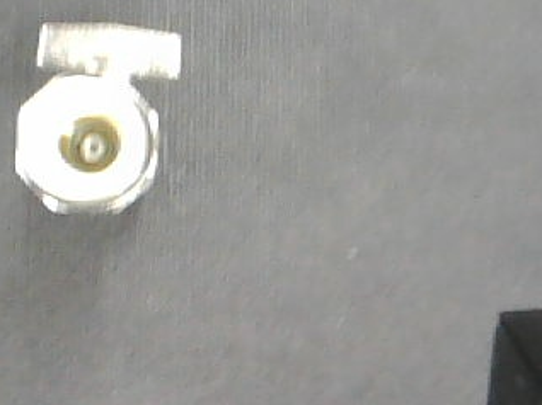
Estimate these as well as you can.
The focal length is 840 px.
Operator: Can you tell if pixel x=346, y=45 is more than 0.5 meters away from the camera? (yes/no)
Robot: no
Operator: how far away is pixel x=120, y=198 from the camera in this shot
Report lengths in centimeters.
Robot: 24.5 centimeters
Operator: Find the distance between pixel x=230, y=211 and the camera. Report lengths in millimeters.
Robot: 320 millimeters
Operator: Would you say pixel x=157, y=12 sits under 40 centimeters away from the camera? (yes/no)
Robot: yes
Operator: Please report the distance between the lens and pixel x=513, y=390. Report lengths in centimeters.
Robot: 10.6 centimeters
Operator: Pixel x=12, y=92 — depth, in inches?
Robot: 12.1 inches
